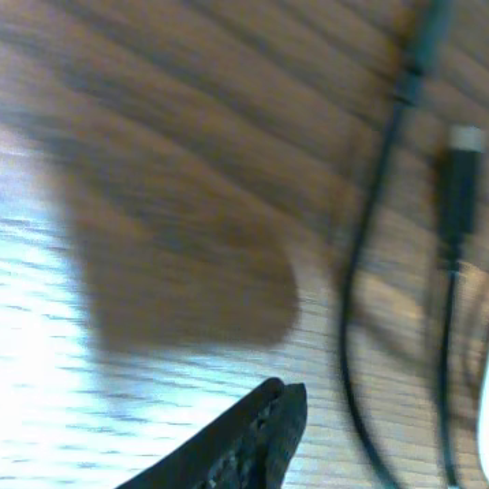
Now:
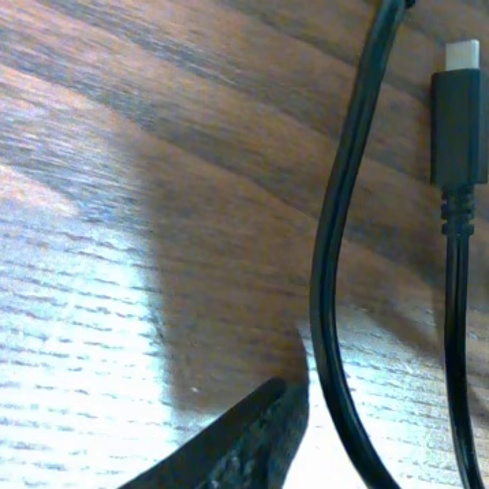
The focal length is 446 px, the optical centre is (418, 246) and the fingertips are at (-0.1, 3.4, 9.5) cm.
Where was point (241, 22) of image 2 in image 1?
[308, 96]
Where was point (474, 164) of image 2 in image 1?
[467, 220]
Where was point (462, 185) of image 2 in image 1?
[455, 234]
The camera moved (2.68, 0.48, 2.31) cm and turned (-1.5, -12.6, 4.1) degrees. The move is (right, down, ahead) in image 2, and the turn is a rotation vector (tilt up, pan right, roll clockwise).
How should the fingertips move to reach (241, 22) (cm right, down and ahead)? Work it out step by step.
Same point in image 1: (308, 96)
Lens distortion: small
With the camera's turn undone = (308, 96) rotated by (1.5, 12.6, -4.1) degrees = (397, 92)
Disparity in x = 397 - 241 = 156 px
Pixels from centre = 397 - 418 = -21 px
Depth = (focal length * move right - pixels from centre * move ahead) / disparity = (446 * 2.68 - (-21) * 2.31) / 156 = (1195.28 - (-48.51)) / 156 = 1243.79 / 156 = 8.0 cm
Right of the camera = (x - centre x) * depth / focal length = (241 - 418) * 8.0 / 446 = -3.2 cm
Down from the camera = (y - centre y) * depth / focal length = (22 - 246) * 8.0 / 446 = -4.0 cm
Offset = (right, down, depth) - fingertips = (-3.2, -4.0, 8.0) - (-0.1, 3.4, 9.5) = (-3.1, -7.4, -1.5) cm
Would the fingertips close on that exact spot? no
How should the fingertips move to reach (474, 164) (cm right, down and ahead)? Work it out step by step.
Same point in image 1: (467, 220)
Lens distortion: small
With the camera's turn undone = (467, 220) rotated by (1.5, 12.6, -4.1) degrees = (568, 199)
Disparity in x = 568 - 474 = 94 px
Pixels from centre = 568 - 418 = 150 px
Depth = (focal length * move right - pixels from centre * move ahead) / disparity = (446 * 2.68 - 150 * 2.31) / 94 = (1195.28 - 346.5) / 94 = 848.78 / 94 = 9.0 cm
Right of the camera = (x - centre x) * depth / focal length = (474 - 418) * 9.0 / 446 = 1.1 cm
Down from the camera = (y - centre y) * depth / focal length = (164 - 246) * 9.0 / 446 = -1.7 cm
Offset = (right, down, depth) - fingertips = (1.1, -1.7, 9.0) - (-0.1, 3.4, 9.5) = (1.2, -5.1, -0.5) cm
Would the fingertips close on that exact spot? no
